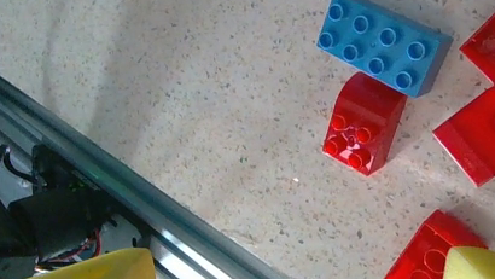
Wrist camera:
After a horizontal flip of this photo, the blue brick at (390, 47) would be on which side of the gripper: left or right?
Answer: left
Which way, left or right, should the robot turn its wrist to bring the blue brick at (390, 47) to the middle of the picture?
Answer: right
